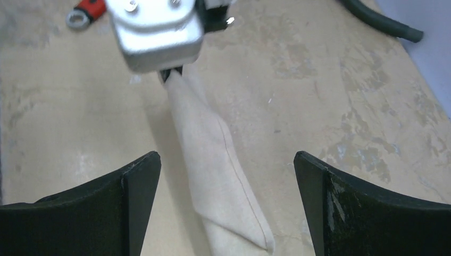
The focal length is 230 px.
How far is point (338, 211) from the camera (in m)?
0.092
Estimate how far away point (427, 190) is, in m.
0.366
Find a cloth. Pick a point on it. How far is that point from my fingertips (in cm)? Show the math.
Where the fingertips would meet: pixel (227, 155), depth ≈ 15.0 cm
Cloth: pixel (240, 236), depth ≈ 25.4 cm
Forward = object depth − fingertip depth = 25.4 − 15.0 = 10.4 cm
Right of the fingertips ≈ 1.3 cm
Down from the fingertips ≈ 9.9 cm
Straight-line distance = √(forward² + right² + down²) = √(10.4² + 1.3² + 9.9²) = 14.4 cm
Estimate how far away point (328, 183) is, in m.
0.101
